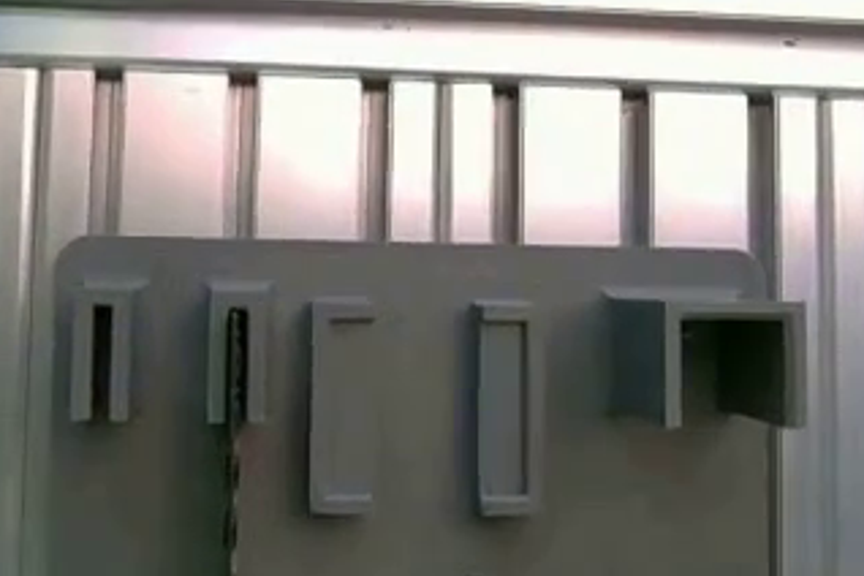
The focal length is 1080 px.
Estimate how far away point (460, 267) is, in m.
0.314
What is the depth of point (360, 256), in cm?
31.2
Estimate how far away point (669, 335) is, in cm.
27.7
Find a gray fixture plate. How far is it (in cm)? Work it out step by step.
Pixel: (620, 517)
Edge pixels: (52, 526), (769, 542)
Apparent size = √((769 − 52)² + (542 − 526)²) = 717 px
Actual size ≈ 20.8 cm
Distance from the camera = focal length × actual size ÷ apparent size = 1080 × 20.8 ÷ 717 = 31.3 cm
